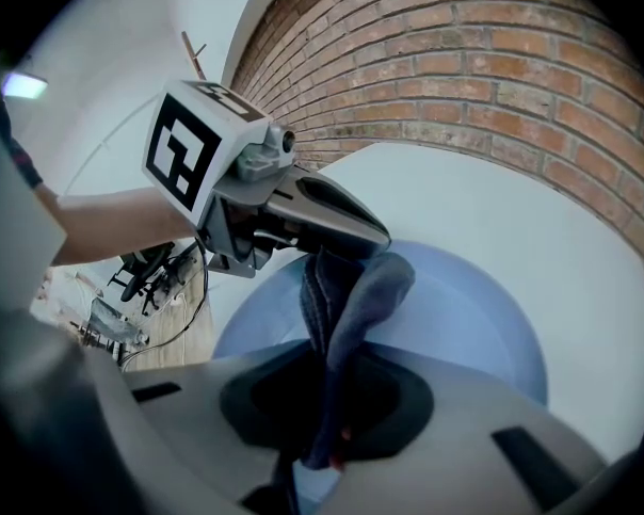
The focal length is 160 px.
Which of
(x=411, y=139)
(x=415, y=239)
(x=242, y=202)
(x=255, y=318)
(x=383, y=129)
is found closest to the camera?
(x=242, y=202)

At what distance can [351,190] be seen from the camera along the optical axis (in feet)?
0.972

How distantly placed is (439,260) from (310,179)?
0.421ft

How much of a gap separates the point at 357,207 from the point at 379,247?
0.040 m

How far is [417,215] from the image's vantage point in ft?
0.673

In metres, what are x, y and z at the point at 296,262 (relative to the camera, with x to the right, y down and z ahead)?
(-0.024, 0.005, 0.153)

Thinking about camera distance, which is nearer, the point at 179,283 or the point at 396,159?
the point at 396,159

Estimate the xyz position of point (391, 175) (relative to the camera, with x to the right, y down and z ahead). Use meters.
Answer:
(0.142, -0.169, 0.295)

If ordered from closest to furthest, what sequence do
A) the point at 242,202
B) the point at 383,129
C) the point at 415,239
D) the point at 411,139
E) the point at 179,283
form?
the point at 242,202 < the point at 415,239 < the point at 411,139 < the point at 383,129 < the point at 179,283

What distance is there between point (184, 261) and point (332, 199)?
2985 mm

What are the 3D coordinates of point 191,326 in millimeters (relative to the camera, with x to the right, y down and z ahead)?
(-1316, 686, 1295)

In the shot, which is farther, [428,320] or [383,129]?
[383,129]

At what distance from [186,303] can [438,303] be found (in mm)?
2242

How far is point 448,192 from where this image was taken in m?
0.215

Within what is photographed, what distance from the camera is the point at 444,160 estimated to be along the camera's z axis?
28.2 cm

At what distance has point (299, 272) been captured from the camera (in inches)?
6.11

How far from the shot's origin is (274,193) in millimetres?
98

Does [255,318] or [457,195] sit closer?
[255,318]

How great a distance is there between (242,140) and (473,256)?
233mm

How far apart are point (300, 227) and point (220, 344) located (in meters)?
0.129

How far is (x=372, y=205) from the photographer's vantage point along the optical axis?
0.248 m

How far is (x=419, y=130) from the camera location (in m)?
0.332

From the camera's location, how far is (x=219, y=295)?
0.707ft
